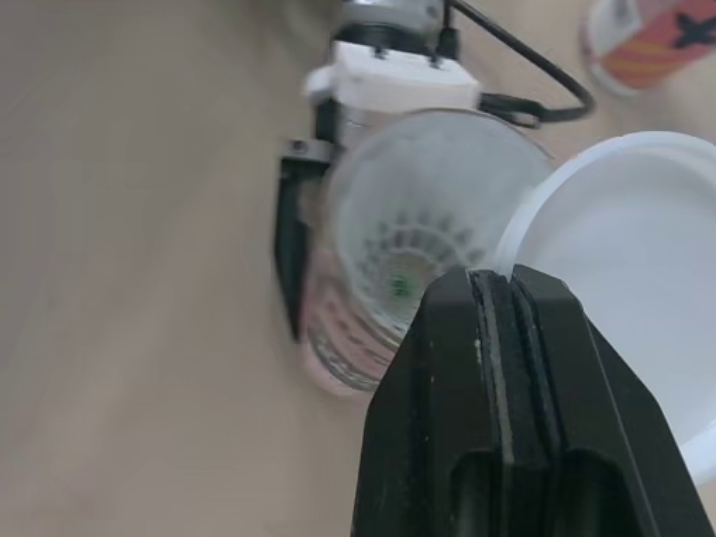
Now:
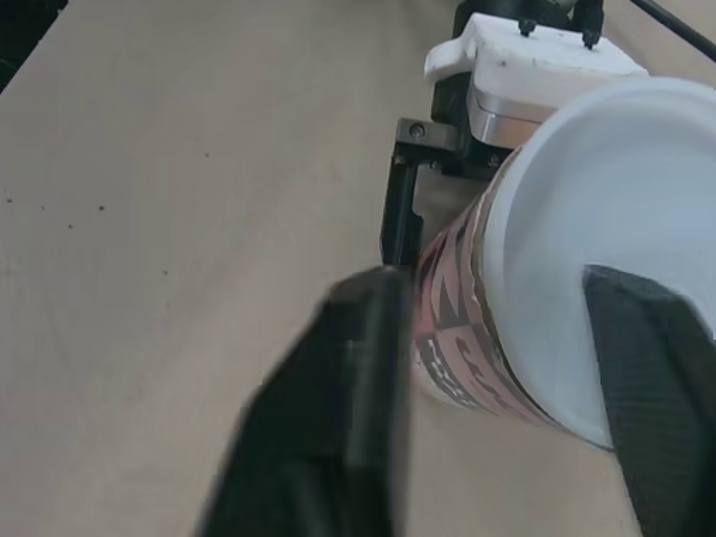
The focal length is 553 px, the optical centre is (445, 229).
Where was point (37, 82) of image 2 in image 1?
out of view
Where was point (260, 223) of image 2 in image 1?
[149, 247]
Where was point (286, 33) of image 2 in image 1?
[171, 63]
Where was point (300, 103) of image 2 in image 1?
[187, 131]
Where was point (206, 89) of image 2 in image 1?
[88, 117]
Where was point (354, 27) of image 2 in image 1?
[239, 59]
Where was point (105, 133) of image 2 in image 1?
out of view
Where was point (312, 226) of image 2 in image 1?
[203, 248]
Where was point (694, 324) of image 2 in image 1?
on the gripper
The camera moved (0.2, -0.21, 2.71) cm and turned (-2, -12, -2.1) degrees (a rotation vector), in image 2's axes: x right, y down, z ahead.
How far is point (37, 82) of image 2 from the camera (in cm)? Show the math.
Same point in image 1: out of view, so can't triangulate
Depth by eye ≈ 22.5 cm
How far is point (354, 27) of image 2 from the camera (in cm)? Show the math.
Same point in image 1: (239, 59)
Lens distortion: small
With the camera's turn undone = (239, 59) rotated by (2, 12, 2.1) degrees = (368, 42)
Parallax in y = 42 - 27 = 15 px
Pixels from centre = 42 - 229 = -187 px
Depth = (focal length · move down - pixels from centre · move ahead) / parallax = (553 · (-0.21) - (-187) · 2.71) / 15 = (-116.13 - (-506.77)) / 15 = 390.64 / 15 = 26.0 cm
